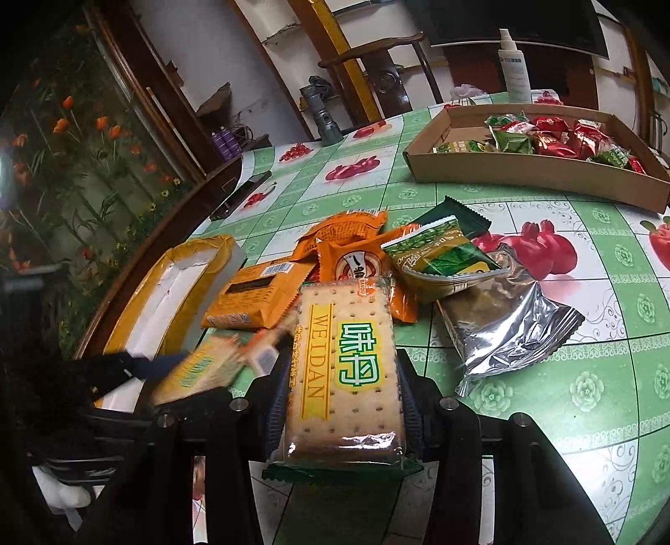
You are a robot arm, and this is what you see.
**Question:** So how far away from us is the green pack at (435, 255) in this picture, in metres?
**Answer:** 0.124 metres

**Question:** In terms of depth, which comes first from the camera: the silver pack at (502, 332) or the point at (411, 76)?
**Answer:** the silver pack at (502, 332)

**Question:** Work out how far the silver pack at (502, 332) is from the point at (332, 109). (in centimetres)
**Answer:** 158.2 centimetres

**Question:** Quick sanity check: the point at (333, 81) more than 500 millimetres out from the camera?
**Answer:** yes

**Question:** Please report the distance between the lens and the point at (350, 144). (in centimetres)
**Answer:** 46.1 centimetres

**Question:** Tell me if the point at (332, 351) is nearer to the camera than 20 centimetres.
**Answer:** yes

